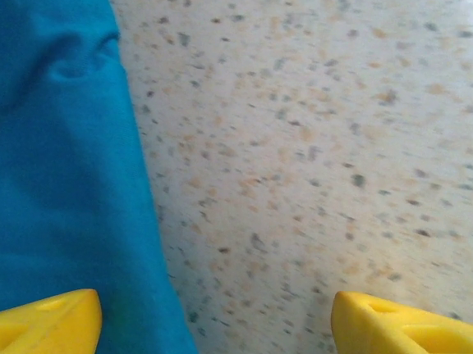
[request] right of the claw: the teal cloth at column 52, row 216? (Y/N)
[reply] N
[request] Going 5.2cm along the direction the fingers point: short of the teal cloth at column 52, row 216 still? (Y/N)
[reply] N
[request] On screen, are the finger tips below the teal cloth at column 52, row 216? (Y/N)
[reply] Y
